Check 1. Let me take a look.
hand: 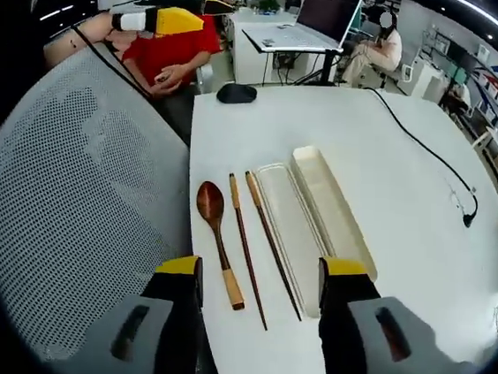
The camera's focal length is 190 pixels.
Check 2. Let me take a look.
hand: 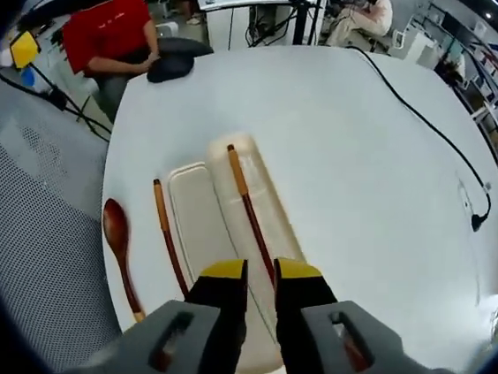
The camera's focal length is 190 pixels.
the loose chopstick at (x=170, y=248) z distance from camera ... 17 cm
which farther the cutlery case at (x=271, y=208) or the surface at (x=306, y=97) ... the surface at (x=306, y=97)
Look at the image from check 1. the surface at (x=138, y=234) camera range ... 19 cm
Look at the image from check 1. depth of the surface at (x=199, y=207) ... 26 cm
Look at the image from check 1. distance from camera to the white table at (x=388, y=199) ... 27 cm
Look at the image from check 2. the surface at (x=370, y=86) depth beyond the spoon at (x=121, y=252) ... 12 cm
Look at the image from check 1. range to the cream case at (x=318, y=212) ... 25 cm
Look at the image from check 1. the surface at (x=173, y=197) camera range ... 28 cm
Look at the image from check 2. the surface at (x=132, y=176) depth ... 21 cm
